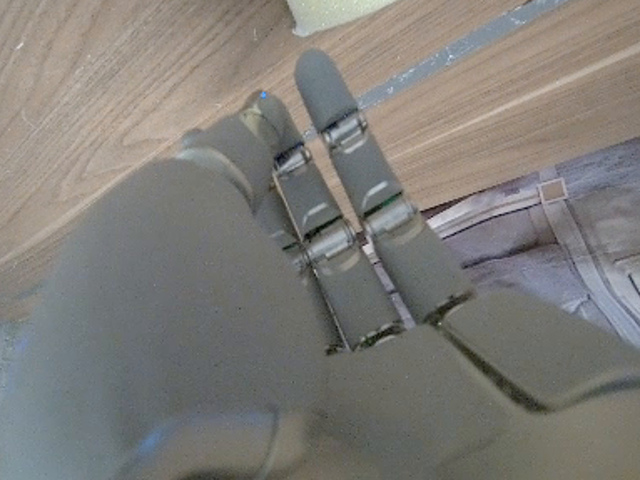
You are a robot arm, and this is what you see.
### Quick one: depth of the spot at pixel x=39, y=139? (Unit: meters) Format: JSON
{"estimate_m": 0.28}

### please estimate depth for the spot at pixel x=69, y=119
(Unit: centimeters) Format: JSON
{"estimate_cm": 27}

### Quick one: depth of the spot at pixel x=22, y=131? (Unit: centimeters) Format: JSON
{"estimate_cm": 27}

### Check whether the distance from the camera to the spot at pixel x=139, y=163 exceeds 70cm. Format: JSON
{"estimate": false}

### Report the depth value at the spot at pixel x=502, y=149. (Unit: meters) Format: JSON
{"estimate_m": 0.41}

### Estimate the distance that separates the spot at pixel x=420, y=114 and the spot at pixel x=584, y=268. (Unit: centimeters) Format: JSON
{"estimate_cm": 25}

